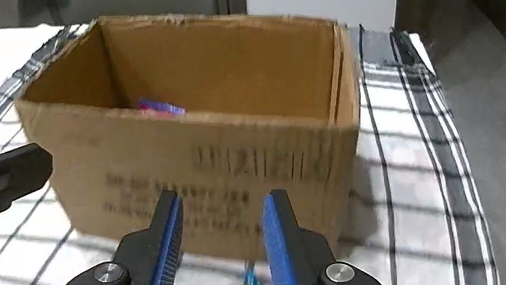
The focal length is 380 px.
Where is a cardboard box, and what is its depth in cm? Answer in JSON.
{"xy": [266, 90], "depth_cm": 35.8}
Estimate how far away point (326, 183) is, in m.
0.215
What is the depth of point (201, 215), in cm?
25.8
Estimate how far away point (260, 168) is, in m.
0.218
